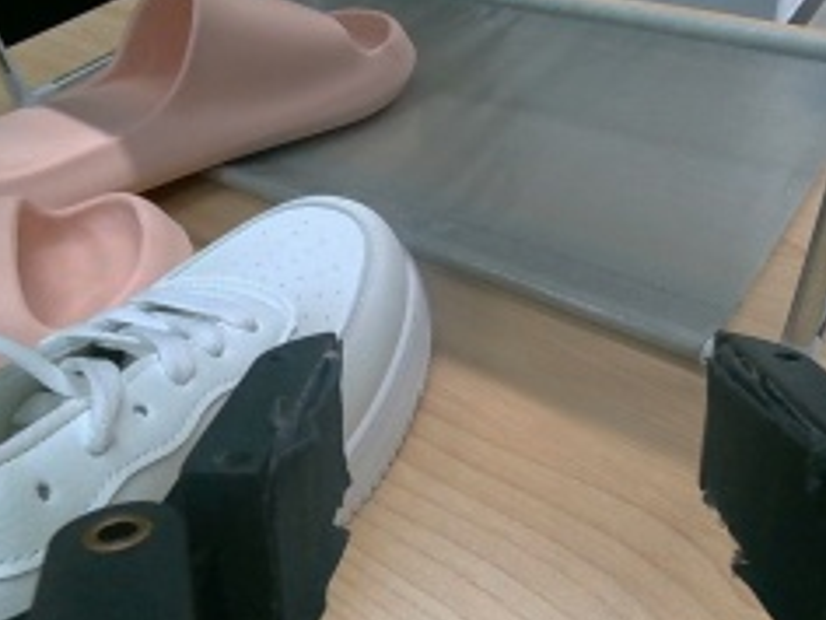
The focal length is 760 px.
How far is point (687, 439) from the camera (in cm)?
25.6
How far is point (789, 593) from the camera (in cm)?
8.2
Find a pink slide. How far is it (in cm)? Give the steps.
Location: (243, 71)
Edges: (136, 12), (188, 172)
Size in pixels = √((188 − 136)² + (172 − 12)²) = 168 px
True size ≈ 9.0 cm
Distance from the camera = focal length × true size / size in pixels = 760 × 9.0 / 168 = 40.7 cm
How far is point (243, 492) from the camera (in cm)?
7.1
